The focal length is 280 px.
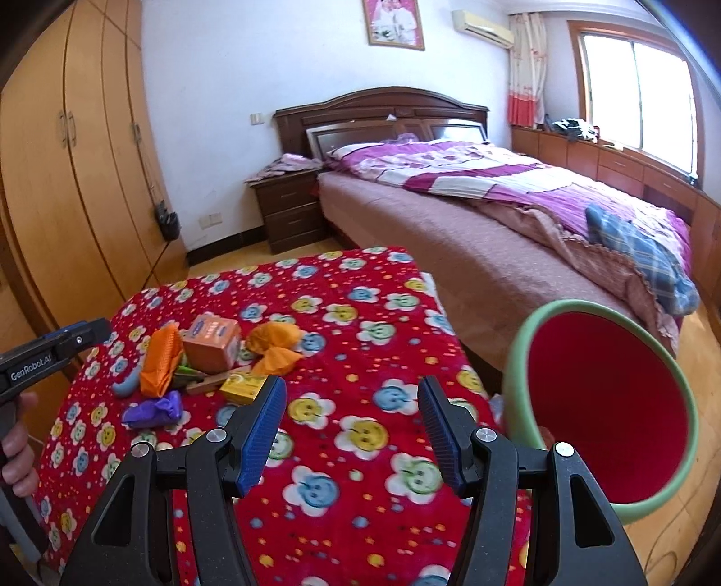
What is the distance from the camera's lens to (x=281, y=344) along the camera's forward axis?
0.27 metres

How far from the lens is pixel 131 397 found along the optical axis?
244 millimetres

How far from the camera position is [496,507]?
0.150 ft

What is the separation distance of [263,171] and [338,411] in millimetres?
1891

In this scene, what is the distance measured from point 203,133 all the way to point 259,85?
0.53m

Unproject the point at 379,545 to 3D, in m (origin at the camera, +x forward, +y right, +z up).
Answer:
(0.127, 0.016, -0.149)

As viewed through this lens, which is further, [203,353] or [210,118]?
[210,118]

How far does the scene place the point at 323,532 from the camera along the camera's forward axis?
139mm

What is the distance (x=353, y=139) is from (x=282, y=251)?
3.249 feet

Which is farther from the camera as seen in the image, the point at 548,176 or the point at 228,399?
the point at 548,176

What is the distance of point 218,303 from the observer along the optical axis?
1.251ft

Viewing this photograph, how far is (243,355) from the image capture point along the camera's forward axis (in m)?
0.29

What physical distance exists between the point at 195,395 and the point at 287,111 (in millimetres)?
2055

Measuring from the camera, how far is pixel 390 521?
141 millimetres

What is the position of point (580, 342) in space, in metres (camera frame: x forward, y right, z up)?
(0.252, 0.273, -0.041)

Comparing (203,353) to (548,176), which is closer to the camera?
(203,353)

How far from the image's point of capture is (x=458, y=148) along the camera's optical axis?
1.78m
